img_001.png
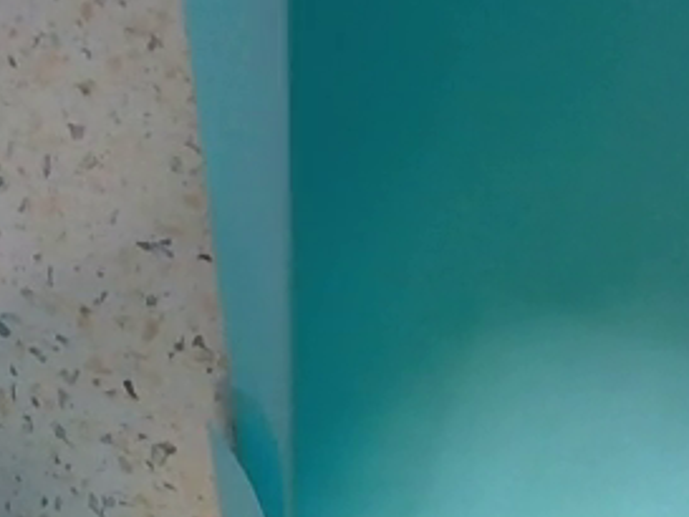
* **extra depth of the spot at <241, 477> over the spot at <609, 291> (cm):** 4.2
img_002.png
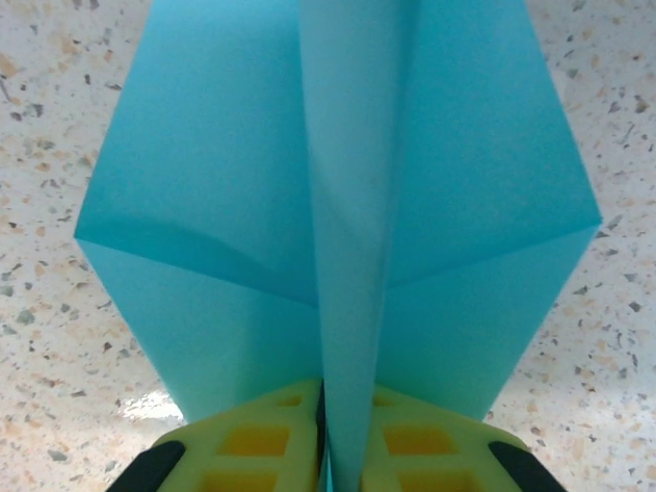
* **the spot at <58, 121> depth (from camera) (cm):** 8.3
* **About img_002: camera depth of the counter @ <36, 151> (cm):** 8.4
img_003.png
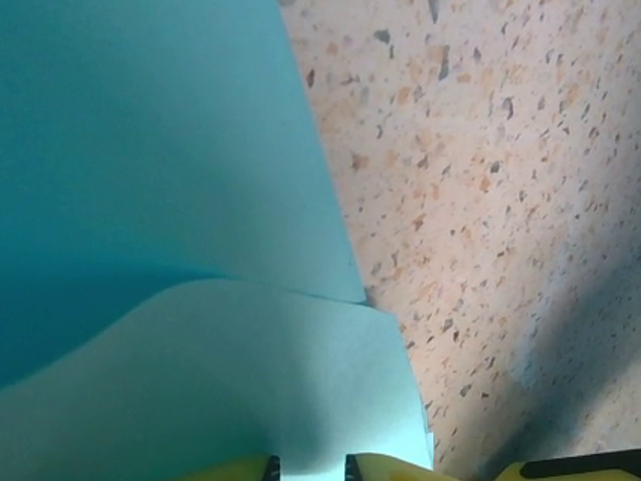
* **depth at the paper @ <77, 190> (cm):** 5.5
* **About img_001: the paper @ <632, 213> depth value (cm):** 10.8
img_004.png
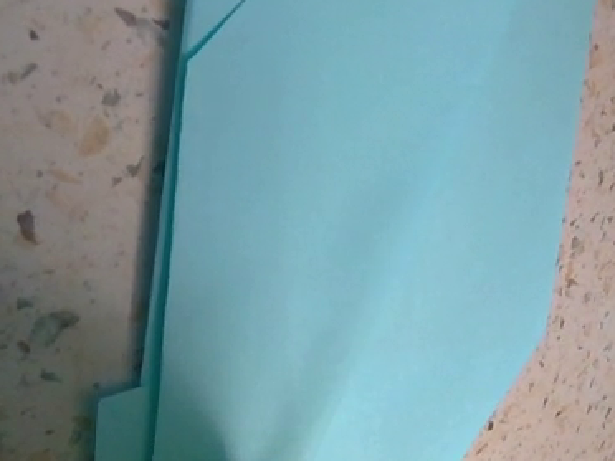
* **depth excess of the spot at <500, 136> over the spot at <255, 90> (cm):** 4.0
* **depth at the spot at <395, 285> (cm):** 10.9
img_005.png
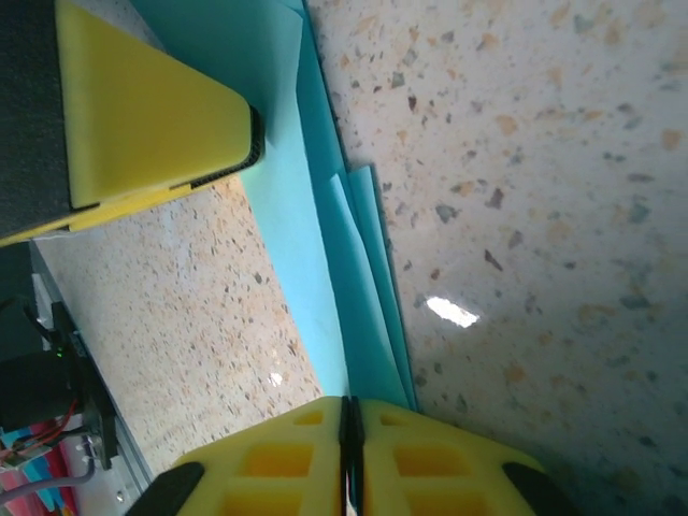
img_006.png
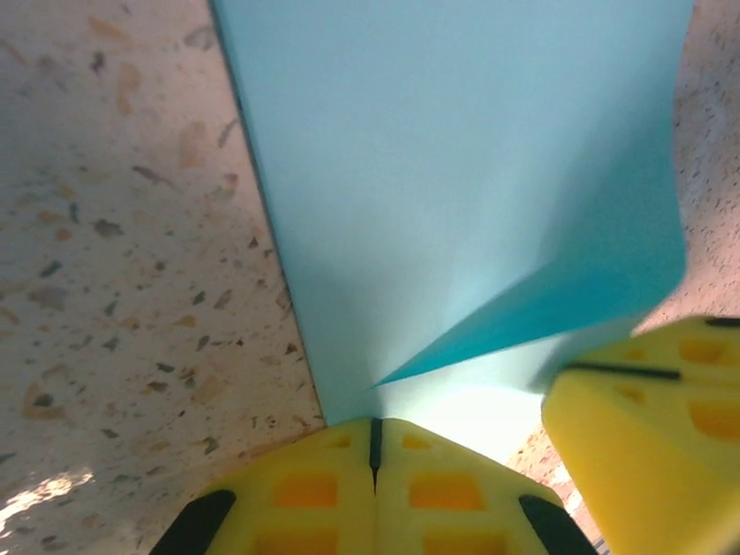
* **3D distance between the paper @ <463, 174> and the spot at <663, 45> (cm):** 5.5
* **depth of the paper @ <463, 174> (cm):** 7.6
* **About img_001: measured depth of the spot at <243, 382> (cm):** 14.8
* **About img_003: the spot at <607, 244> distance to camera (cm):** 16.4
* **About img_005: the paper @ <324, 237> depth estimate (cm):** 9.5
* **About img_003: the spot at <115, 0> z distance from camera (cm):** 5.1
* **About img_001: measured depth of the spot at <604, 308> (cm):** 11.2
